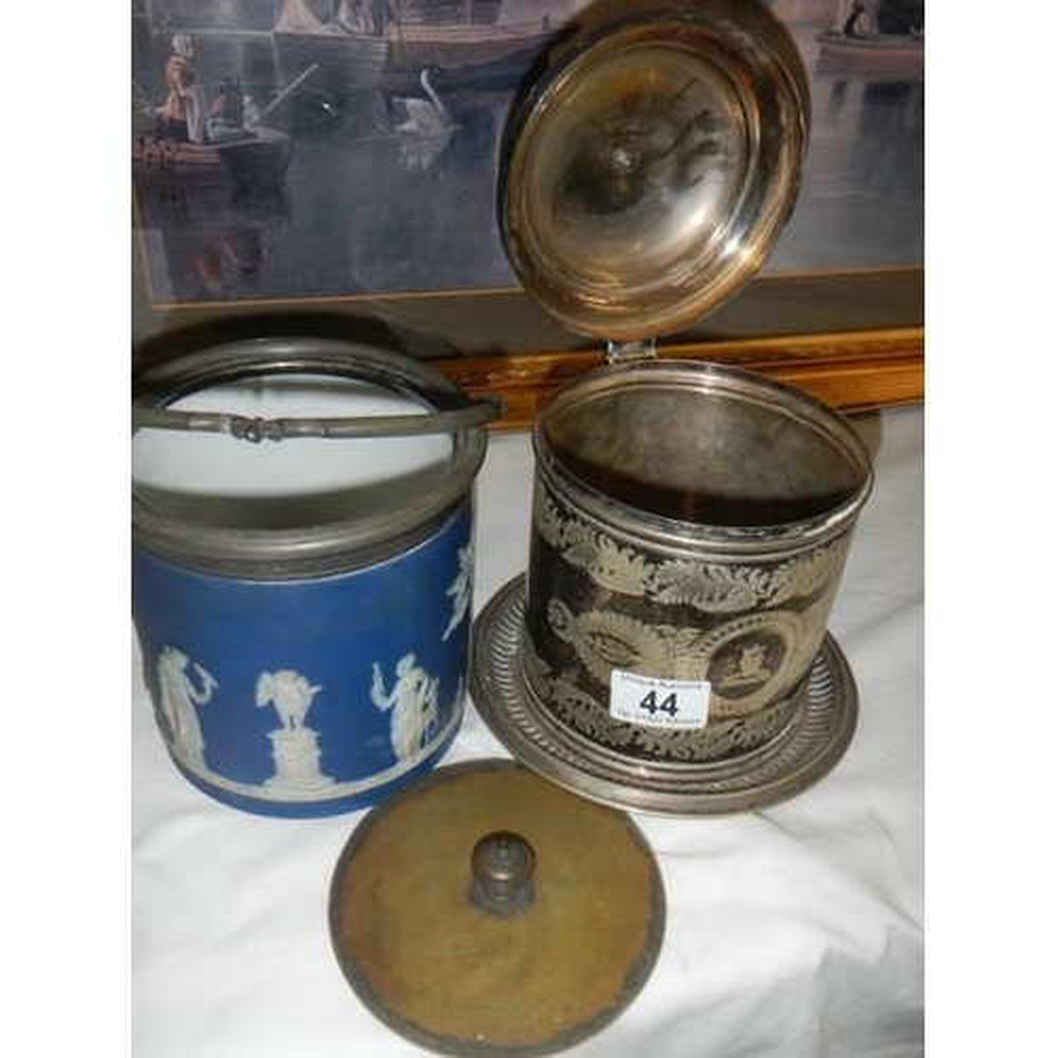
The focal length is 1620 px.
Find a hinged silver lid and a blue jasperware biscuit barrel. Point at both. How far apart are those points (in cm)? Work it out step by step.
Hinged silver lid: at (652, 174), depth ≈ 65.9 cm
Blue jasperware biscuit barrel: at (305, 568), depth ≈ 52.4 cm
Offset in the image plane ≈ 19.9 cm
Depth offset = 65.9 - 52.4 = 13.5 cm
Distance = √(offset in the image plane² + depth offset²) = √(19.9² + 13.5²) = 24.0 cm
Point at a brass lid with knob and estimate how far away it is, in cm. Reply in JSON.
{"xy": [496, 913], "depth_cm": 55.2}
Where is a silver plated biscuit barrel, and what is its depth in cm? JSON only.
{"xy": [671, 445], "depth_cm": 66.8}
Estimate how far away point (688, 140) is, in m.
0.653
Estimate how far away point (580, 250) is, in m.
0.667
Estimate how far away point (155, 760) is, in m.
0.611
